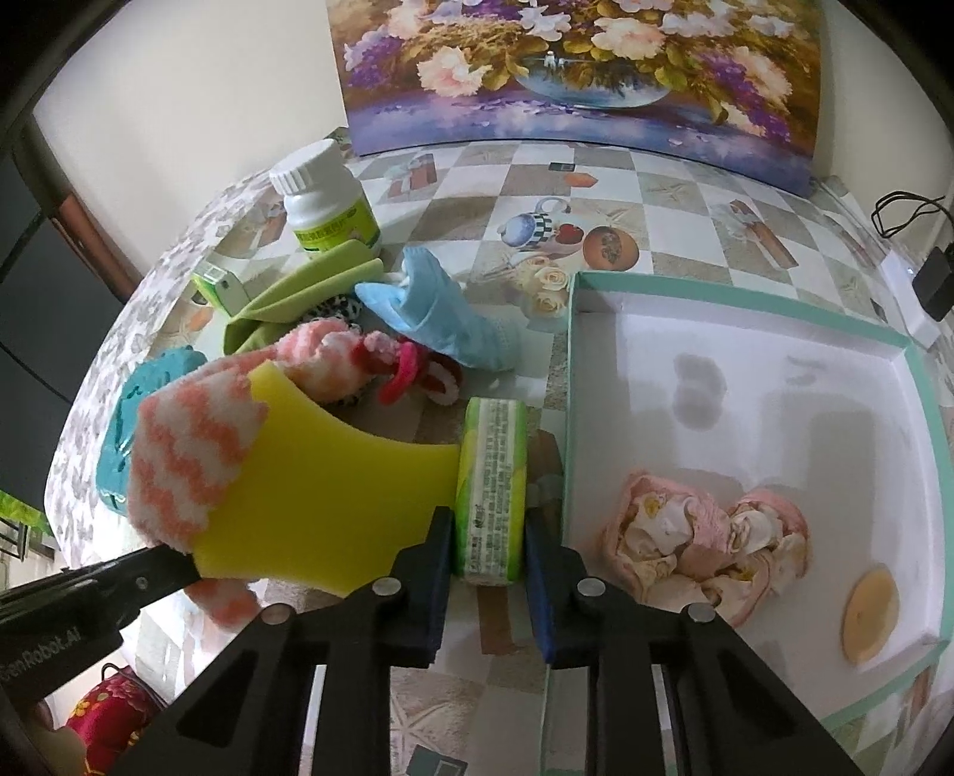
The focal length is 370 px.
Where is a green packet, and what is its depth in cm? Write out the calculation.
Location: (492, 478)
Edge pixels: (485, 585), (495, 398)
Apparent span = sqrt((495 - 485)**2 + (585 - 398)**2) = 187 px
Physical span ~ 6.3 cm
Depth = focal length * physical span / apparent span = 370 * 6.3 / 187 = 12.5 cm
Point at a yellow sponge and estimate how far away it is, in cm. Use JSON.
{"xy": [326, 499], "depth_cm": 10.8}
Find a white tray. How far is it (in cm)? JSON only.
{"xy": [796, 389], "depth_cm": 15.5}
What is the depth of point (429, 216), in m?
0.273
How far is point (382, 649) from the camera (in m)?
0.062
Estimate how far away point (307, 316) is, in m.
0.196
